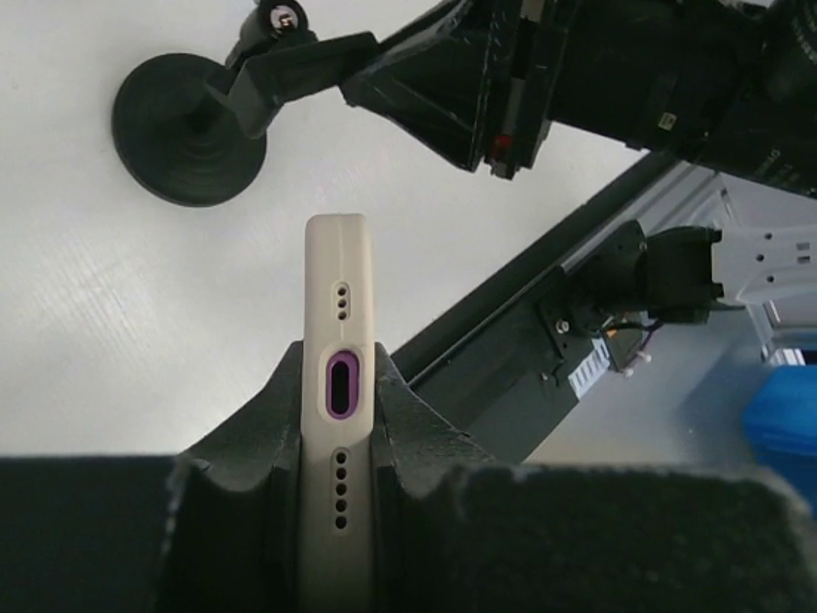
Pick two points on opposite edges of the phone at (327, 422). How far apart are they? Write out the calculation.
Real size: about 1.2 cm
Edges: (301, 422), (372, 422)
Apparent size = 372 - 301 = 71 px
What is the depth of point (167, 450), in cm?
40.3
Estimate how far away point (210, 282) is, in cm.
42.7
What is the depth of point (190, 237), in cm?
42.2
